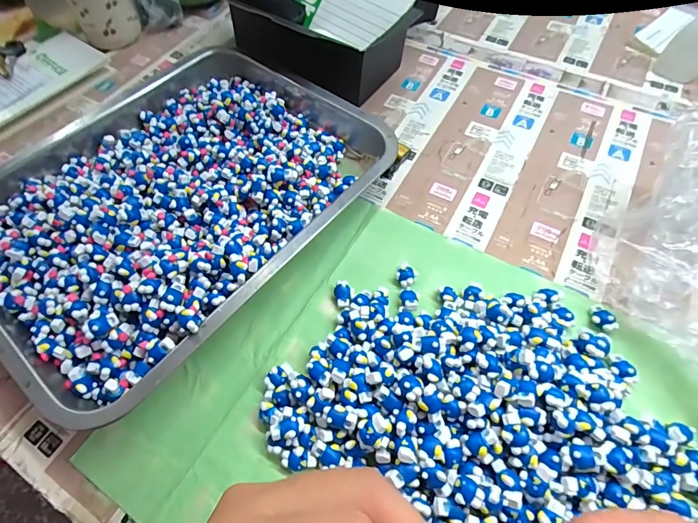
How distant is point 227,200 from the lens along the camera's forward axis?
337mm

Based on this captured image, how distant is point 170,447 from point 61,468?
74 mm

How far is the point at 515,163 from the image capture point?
1.380ft

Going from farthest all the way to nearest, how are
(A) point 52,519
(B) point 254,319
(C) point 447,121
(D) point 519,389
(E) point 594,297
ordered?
(A) point 52,519 → (C) point 447,121 → (E) point 594,297 → (B) point 254,319 → (D) point 519,389

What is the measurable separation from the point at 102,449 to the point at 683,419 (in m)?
0.397

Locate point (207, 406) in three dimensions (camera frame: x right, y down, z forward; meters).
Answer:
(-0.100, 0.102, 0.274)

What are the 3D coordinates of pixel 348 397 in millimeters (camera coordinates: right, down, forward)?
(-1, 88, 262)

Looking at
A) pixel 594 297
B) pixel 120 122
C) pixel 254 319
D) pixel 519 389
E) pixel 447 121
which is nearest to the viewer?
pixel 519 389

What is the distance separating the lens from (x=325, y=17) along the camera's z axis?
1.530ft

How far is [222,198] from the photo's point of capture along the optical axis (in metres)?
0.333

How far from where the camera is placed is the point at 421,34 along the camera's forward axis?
0.535 m

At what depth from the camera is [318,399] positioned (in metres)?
0.261

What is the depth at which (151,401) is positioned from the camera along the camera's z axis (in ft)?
0.904

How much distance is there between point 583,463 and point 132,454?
280 millimetres

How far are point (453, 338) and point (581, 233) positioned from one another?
182 mm

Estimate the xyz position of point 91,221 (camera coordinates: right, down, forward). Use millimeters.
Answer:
(-202, -32, 296)

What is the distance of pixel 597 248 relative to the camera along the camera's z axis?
36.9 cm

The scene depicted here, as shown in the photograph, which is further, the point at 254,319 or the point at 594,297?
the point at 594,297

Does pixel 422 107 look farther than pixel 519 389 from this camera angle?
Yes

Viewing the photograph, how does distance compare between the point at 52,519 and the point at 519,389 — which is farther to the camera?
the point at 52,519

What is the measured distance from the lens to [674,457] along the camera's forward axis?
0.871ft

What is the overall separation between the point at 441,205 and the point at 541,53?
0.287 metres

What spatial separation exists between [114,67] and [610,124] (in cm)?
54.9
